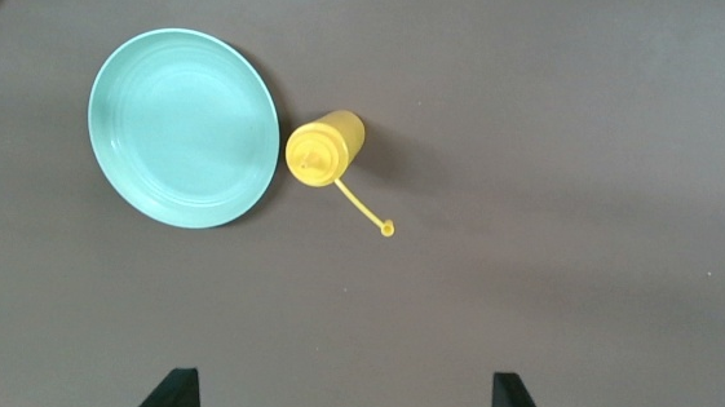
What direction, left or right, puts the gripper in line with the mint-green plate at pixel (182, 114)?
Left

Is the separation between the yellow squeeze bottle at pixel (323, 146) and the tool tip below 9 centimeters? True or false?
False

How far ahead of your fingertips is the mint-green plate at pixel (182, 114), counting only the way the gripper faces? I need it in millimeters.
366 millimeters

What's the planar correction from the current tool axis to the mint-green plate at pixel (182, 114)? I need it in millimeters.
Left by 192 millimeters / up by 108 millimeters

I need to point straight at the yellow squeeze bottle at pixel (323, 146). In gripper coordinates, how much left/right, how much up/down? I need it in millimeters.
Left by 30 millimeters / up by 76 millimeters

